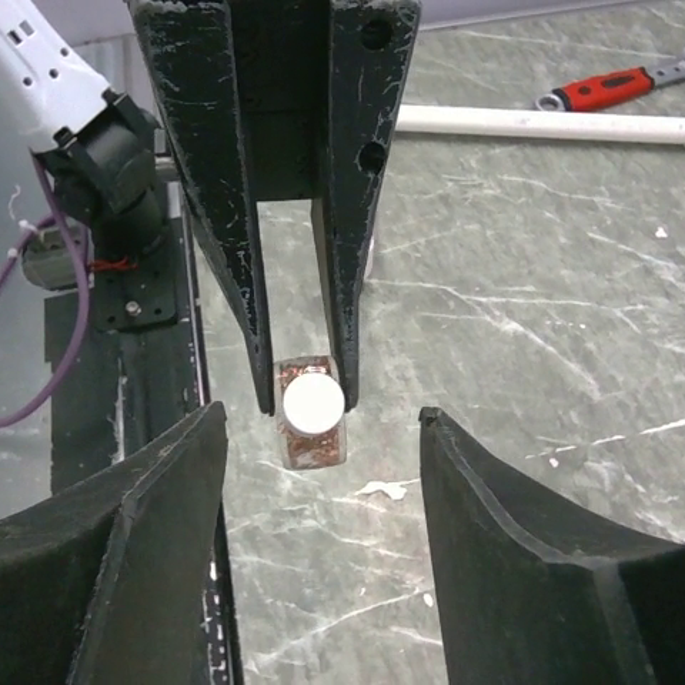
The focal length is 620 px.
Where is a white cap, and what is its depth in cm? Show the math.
Location: (311, 403)
Endpoints: (313, 373), (313, 435)
Size in pixels = 435 - 373 = 62 px
True size ~ 1.6 cm
Depth = focal length * true size / size in pixels = 620 * 1.6 / 62 = 16.0 cm
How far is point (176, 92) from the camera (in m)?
0.148
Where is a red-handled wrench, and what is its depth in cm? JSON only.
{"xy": [601, 92], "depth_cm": 64.9}
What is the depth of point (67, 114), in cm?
42.7
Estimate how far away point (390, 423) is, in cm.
49.5
